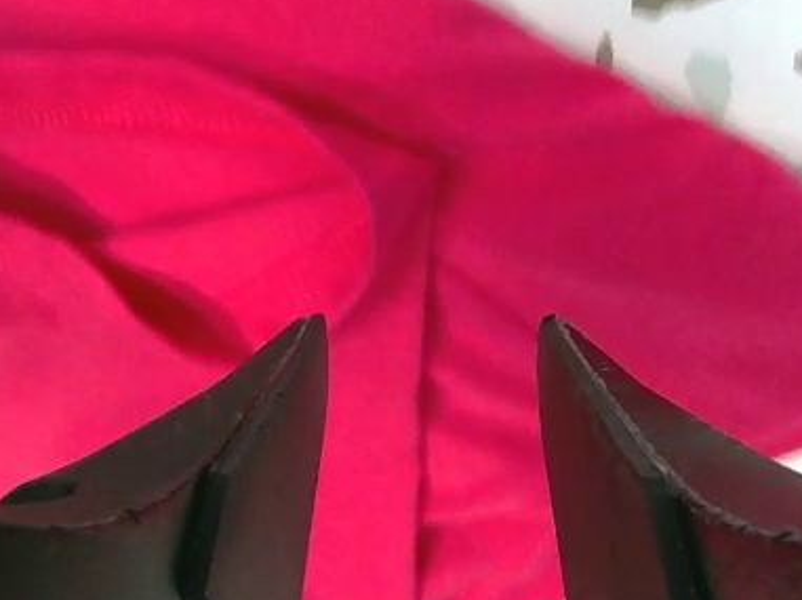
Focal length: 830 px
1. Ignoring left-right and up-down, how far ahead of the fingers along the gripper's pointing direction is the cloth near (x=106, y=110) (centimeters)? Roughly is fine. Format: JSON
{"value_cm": 6}
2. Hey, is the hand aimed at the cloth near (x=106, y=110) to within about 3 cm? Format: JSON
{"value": false}
